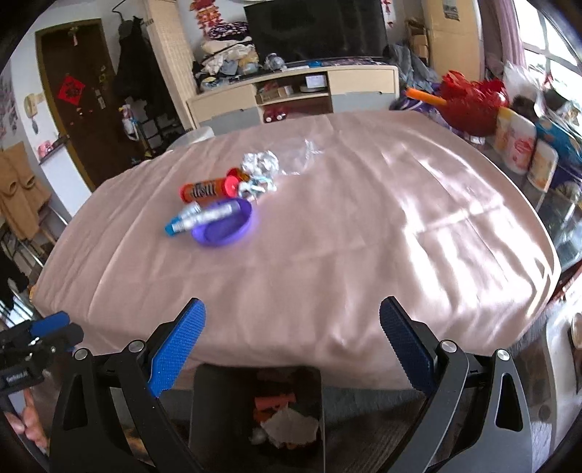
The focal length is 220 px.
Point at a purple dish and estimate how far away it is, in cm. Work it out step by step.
Position in the image: (227, 230)
Endpoints: (201, 244), (252, 208)
Size in pixels = √((252 - 201)² + (244 - 208)²) = 62 px
Physical size ≈ 7.2 cm
Depth = focal length · physical size / size in pixels = 220 · 7.2 / 62 = 25.5 cm
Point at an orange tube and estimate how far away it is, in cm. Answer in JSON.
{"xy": [415, 94], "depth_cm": 35.2}
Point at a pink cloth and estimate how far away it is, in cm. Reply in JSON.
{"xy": [401, 211], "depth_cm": 22.1}
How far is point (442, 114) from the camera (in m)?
0.362
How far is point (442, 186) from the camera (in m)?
0.237
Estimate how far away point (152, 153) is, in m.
1.834
